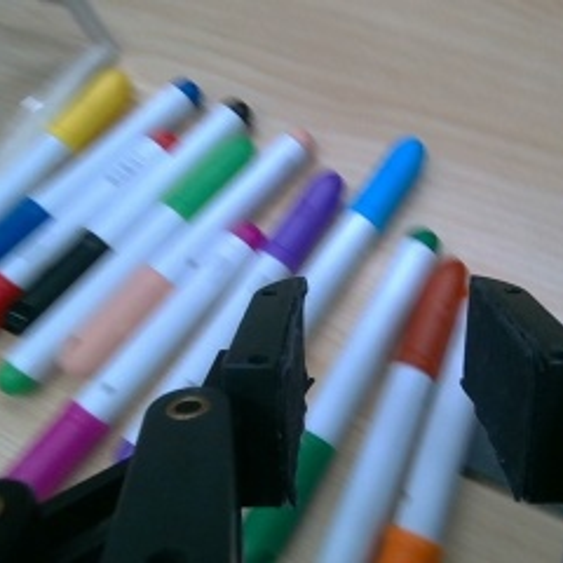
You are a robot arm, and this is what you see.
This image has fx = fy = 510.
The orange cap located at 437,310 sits 7 in from the camera.
